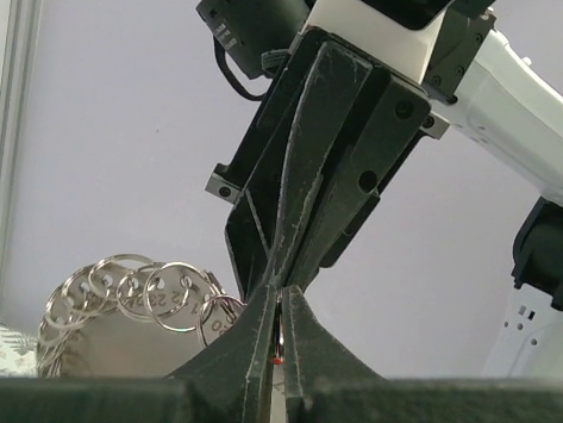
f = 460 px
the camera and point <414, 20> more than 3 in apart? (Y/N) Y
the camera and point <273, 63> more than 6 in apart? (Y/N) Y
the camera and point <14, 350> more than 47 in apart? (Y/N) N
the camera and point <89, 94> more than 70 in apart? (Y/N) N
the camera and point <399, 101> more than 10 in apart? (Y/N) N
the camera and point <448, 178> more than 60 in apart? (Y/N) N
